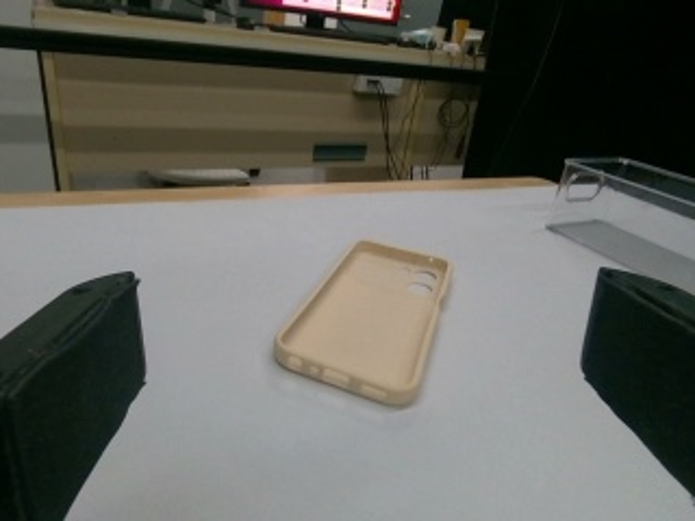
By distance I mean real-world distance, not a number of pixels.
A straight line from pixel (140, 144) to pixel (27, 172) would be 0.3 m long.
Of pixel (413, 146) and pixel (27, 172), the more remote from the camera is pixel (413, 146).
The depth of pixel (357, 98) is 1.6 m.
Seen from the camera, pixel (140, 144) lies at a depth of 1.4 m.
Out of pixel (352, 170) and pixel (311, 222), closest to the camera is pixel (311, 222).
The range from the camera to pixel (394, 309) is 0.3 m.
